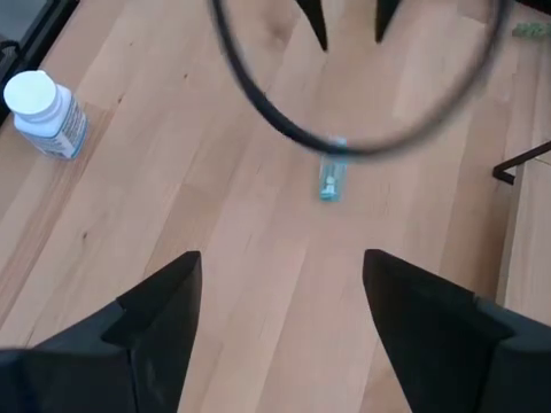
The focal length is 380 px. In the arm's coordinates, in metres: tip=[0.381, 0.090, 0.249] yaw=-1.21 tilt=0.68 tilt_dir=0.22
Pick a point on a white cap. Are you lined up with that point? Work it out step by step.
White cap: at (31, 91)
Going straight down, the gripper lands at: (233, 309)
Gap right in the image ≈ -0.171 m
Gap up in the image ≈ 0.164 m
Image right, in the arm's axes = (cos(yaw), sin(yaw)) = (cos(-1.21), sin(-1.21)) = (0.353, -0.936)
Image up, in the arm's axes = (-sin(yaw), cos(yaw)) = (0.936, 0.353)
Move = gap right · image right + gap up · image up = -0.171 · (0.353, -0.936) + 0.164 · (0.936, 0.353) = (0.093, 0.218) m
Target = tip + move = (0.381, 0.090) + (0.093, 0.218) = (0.474, 0.308) m
Distance to move = √(0.093² + 0.218²) = 0.237 m
Lined up (within 0.02 m)? 0.237 ≥ 0.02, so no
